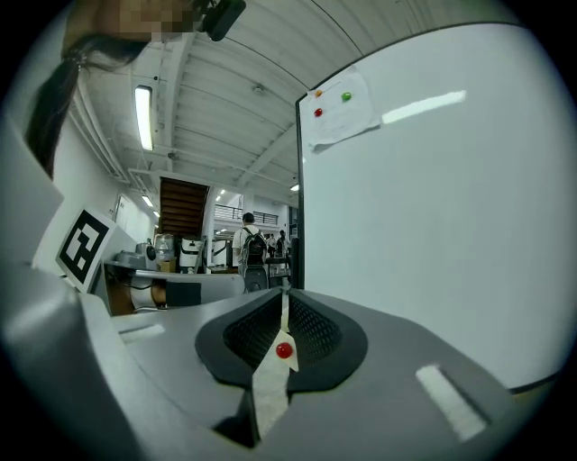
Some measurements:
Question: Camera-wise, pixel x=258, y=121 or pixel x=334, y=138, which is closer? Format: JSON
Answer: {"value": "pixel x=334, y=138"}

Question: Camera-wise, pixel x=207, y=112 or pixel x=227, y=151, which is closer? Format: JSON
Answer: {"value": "pixel x=207, y=112"}

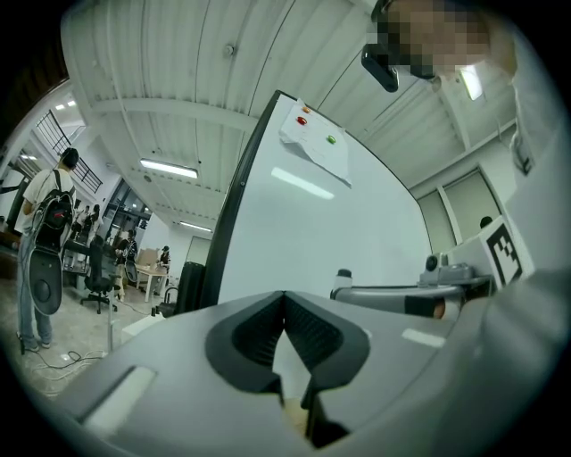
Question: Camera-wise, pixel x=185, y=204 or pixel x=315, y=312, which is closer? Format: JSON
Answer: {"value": "pixel x=315, y=312"}

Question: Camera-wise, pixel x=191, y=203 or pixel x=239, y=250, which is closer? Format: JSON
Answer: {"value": "pixel x=239, y=250"}

